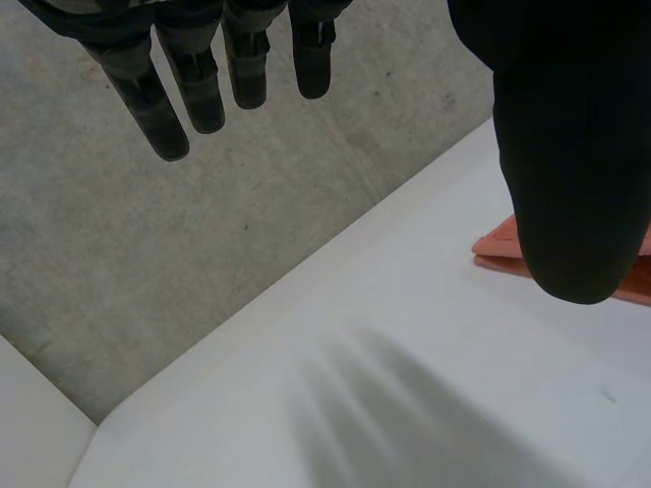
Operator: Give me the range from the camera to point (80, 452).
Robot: 51.2 cm
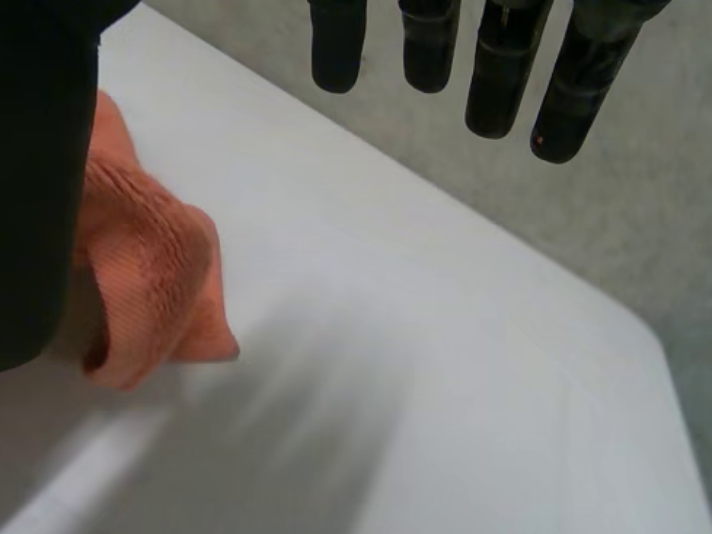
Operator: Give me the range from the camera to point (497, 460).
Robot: 34.4 cm
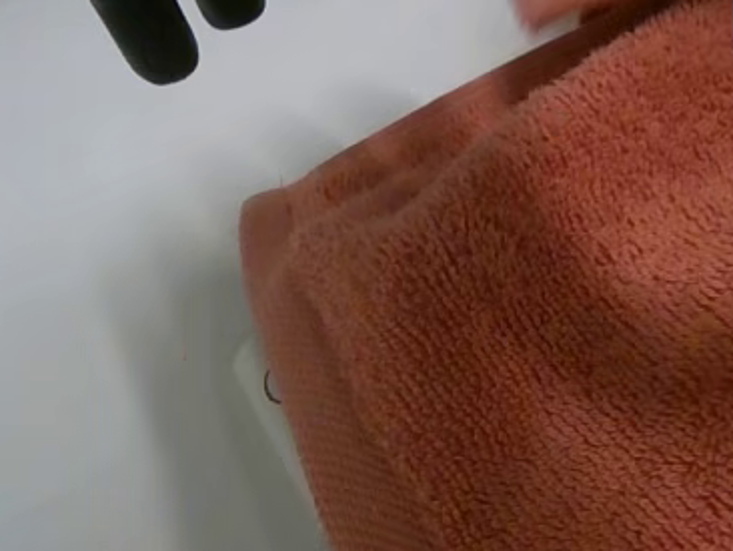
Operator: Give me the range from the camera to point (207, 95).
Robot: 32.3 cm
